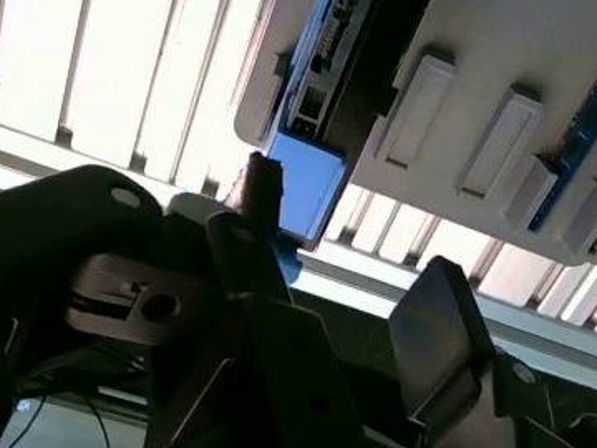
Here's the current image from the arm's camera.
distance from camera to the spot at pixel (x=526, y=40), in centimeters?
Close to 31.1 cm.
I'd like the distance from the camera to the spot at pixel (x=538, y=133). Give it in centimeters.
Close to 32.9 cm.
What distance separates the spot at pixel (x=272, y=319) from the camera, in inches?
About 3.6 in.
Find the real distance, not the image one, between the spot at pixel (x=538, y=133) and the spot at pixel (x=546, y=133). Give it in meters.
It's about 0.004 m.
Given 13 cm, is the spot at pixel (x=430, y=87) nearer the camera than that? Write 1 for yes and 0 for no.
0
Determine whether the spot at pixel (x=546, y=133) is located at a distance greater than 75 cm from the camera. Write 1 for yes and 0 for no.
0
